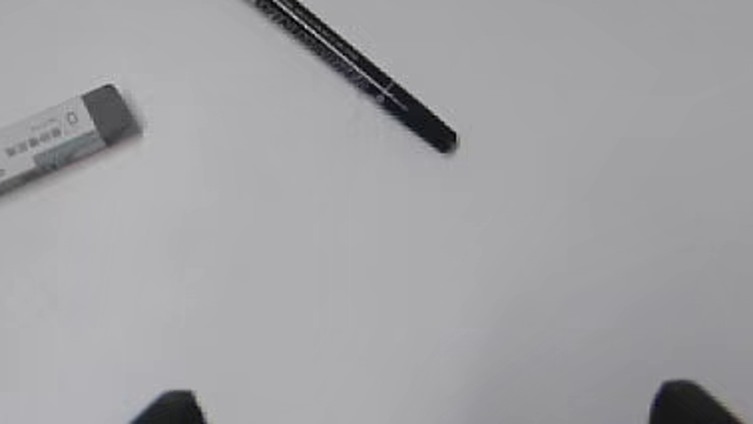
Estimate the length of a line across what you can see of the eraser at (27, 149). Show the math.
True span: about 1.7 cm
Edge pixels: (17, 125), (39, 176)
Span in the image = sqrt((39 - 17)^2 + (176 - 125)^2) = 56 px
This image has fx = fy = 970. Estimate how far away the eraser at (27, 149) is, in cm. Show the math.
Distance from the camera = focal length * true span / span in the image = 970 * 1.7 / 56 = 29.4 cm
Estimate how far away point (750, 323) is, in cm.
32.4
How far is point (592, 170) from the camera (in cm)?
32.6
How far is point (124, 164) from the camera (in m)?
0.310
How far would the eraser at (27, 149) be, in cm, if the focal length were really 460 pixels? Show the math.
Distance from the camera = focal length * true span / span in the image = 460 * 1.7 / 56 = 14.0 cm
